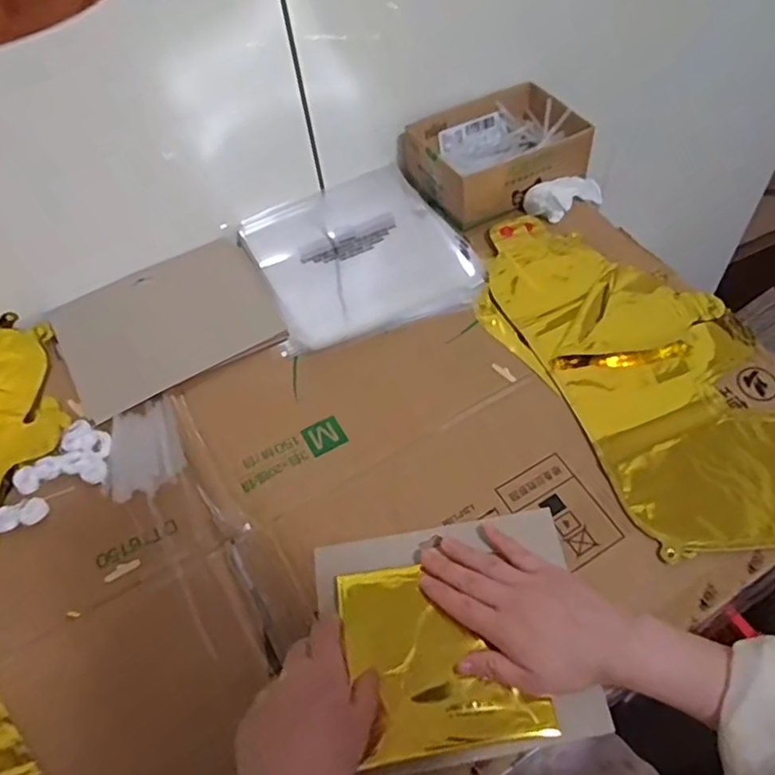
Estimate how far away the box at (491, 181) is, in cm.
74.6
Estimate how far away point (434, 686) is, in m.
0.446
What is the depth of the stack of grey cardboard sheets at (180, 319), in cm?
62.6
